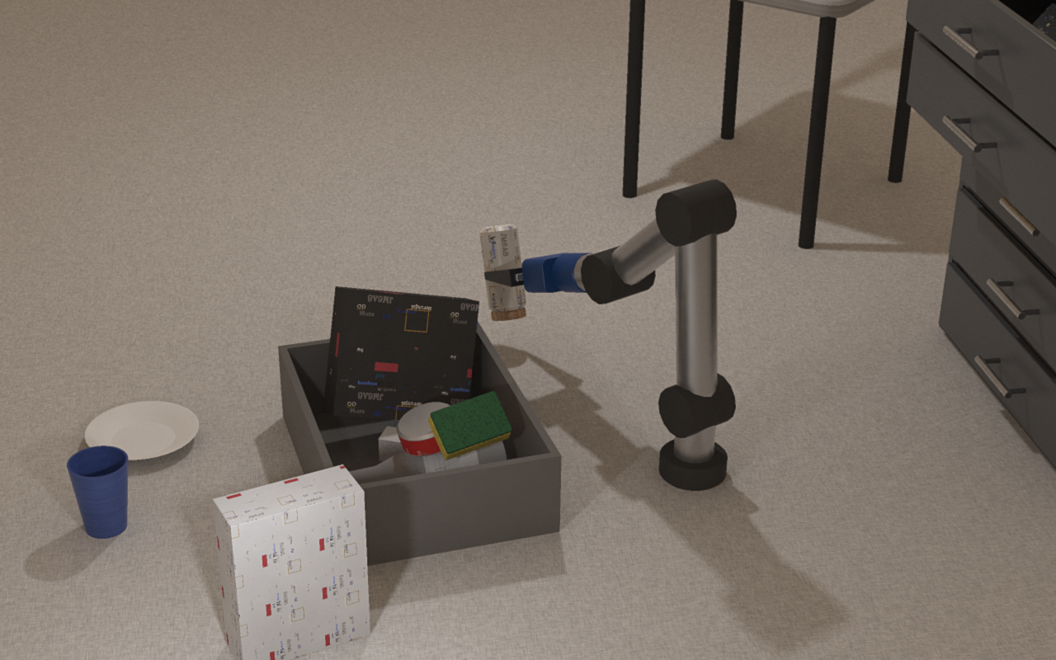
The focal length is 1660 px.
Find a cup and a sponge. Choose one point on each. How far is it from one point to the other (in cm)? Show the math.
Cup: at (101, 489), depth ≈ 214.3 cm
Sponge: at (469, 425), depth ≈ 220.8 cm
Offset across the image ≈ 48.1 cm
Depth offset = 220.8 - 214.3 = 6.5 cm
Straight-line distance = √(offset across the image² + depth offset²) = √(48.1² + 6.5²) = 48.5 cm
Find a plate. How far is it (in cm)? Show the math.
Location: (143, 428)
Opposite edges: (86, 430), (197, 430)
Size in pixels = 197 - 86 = 111 px
Actual size ≈ 16.0 cm
Depth = focal length · actual size / size in pixels = 1660 · 16.0 / 111 = 239.3 cm
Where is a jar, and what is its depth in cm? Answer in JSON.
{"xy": [498, 259], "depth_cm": 258.0}
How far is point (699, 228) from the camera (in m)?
2.14
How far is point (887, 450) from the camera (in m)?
2.40
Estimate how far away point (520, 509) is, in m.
2.18
